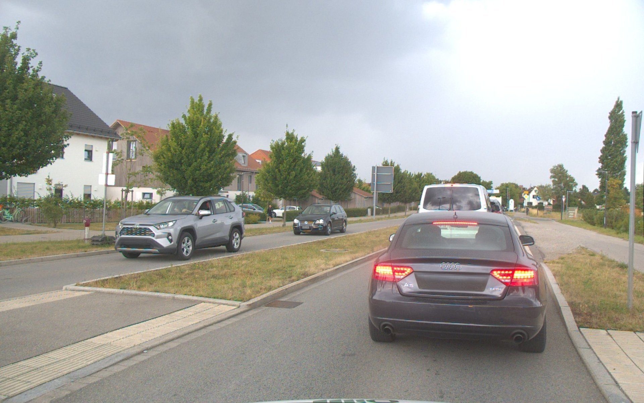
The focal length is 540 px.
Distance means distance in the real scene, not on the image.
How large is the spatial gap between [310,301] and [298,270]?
230cm

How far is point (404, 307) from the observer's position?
5045 millimetres

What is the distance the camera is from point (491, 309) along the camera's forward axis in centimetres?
478

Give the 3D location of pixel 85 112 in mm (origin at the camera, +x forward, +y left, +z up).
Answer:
(43046, 19226, 6475)

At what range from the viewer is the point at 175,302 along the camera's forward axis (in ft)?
26.5

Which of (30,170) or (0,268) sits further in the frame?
(30,170)

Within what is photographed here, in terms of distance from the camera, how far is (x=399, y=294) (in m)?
5.10

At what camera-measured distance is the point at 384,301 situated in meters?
5.22

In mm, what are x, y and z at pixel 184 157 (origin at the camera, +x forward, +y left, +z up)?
(27438, 7204, 1993)

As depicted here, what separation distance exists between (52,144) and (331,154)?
116 feet

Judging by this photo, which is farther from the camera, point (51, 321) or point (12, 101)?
point (12, 101)

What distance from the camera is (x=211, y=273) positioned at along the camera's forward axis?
1067 cm

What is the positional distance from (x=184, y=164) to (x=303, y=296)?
2005 centimetres

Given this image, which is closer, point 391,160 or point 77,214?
point 77,214

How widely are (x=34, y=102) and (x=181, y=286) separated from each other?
11465mm

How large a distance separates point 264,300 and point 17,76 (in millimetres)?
14232

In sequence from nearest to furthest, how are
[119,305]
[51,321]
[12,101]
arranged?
[51,321] < [119,305] < [12,101]

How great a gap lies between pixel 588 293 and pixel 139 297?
22.9 ft

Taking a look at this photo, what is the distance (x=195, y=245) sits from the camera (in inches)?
573

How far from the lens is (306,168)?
39.8m

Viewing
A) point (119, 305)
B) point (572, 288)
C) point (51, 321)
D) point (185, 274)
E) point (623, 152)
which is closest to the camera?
point (51, 321)

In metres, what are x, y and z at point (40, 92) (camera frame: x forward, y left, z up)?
(17.33, 9.18, 3.22)

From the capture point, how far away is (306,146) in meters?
40.8
